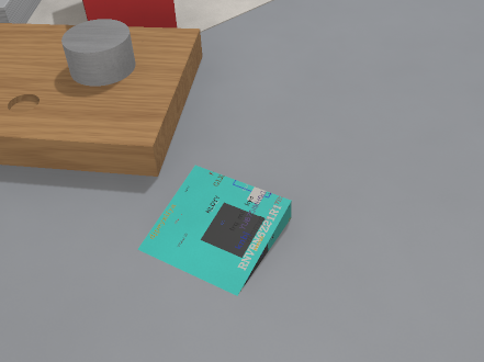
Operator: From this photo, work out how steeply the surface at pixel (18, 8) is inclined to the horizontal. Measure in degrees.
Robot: 90 deg
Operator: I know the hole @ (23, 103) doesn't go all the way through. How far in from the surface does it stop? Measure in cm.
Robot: 0.4 cm
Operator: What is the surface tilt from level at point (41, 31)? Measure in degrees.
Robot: 0 deg
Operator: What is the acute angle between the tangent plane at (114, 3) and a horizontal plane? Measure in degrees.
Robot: 90 deg
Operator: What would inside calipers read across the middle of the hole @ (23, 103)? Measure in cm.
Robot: 1.7 cm
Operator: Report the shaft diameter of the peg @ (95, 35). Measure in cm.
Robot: 3.8 cm
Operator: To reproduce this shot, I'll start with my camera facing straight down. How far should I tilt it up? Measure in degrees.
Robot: 47 deg
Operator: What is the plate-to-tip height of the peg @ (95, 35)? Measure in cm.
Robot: 2.1 cm
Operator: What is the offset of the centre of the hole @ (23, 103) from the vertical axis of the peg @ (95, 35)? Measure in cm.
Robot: 5.1 cm
